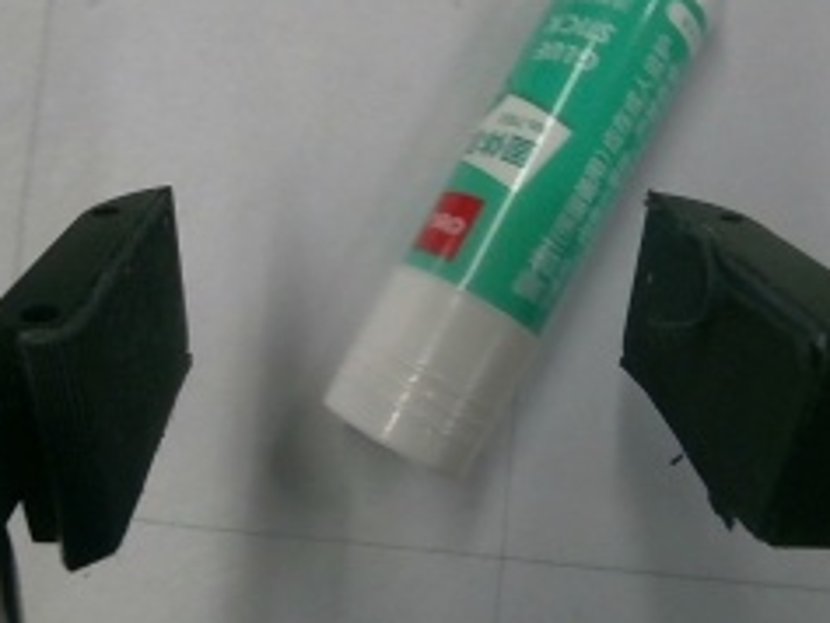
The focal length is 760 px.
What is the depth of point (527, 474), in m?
0.135
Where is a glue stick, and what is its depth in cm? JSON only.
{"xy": [541, 176], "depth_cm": 11.4}
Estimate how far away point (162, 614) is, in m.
0.136
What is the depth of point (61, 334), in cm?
7.4
